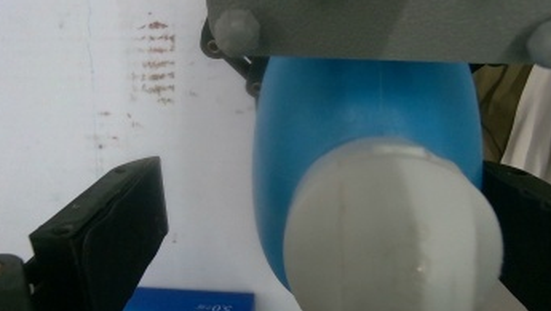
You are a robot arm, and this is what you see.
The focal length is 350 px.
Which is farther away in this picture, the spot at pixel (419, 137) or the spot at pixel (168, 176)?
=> the spot at pixel (168, 176)
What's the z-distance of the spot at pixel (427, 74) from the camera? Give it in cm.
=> 7.9 centimeters
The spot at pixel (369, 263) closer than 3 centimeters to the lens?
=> nope
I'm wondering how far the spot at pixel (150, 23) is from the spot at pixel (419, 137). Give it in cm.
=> 29.0 centimeters
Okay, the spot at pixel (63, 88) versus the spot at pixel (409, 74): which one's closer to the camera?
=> the spot at pixel (409, 74)
